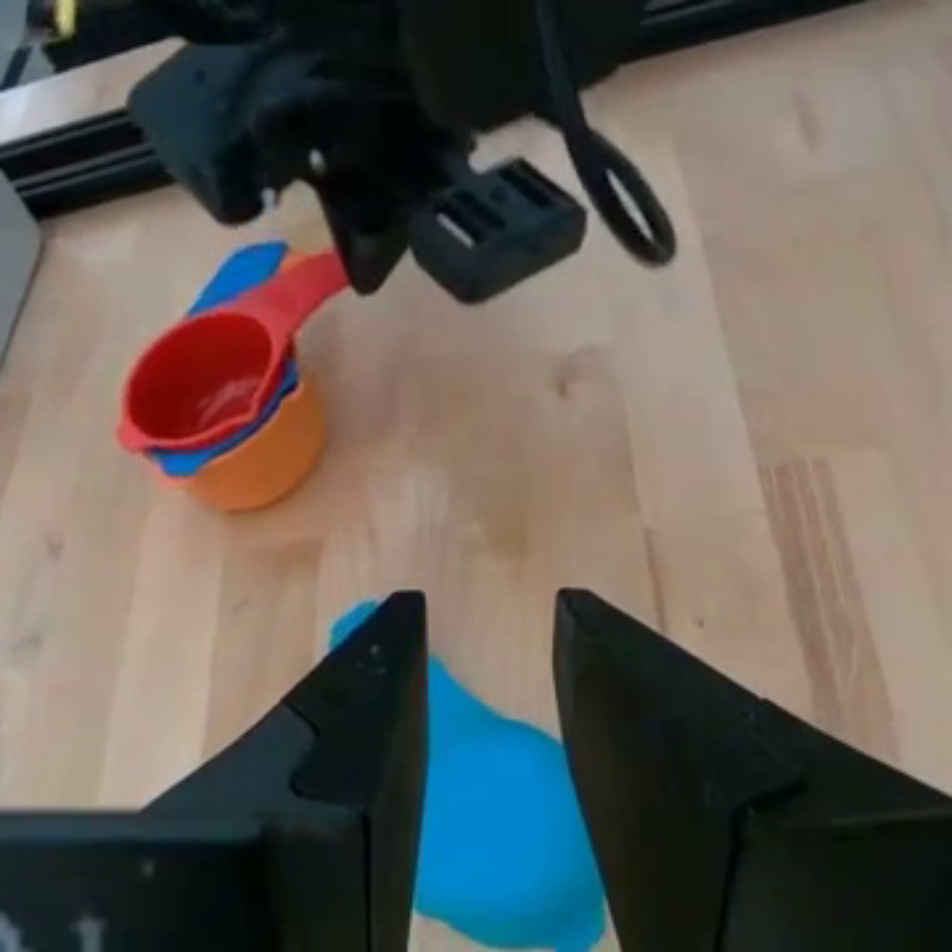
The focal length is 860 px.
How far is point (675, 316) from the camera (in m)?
0.389
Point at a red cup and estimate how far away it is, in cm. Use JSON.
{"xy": [204, 379], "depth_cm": 40.2}
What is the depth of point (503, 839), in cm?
26.2
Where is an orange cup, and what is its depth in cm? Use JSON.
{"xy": [263, 466], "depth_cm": 37.7}
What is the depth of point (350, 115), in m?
0.273
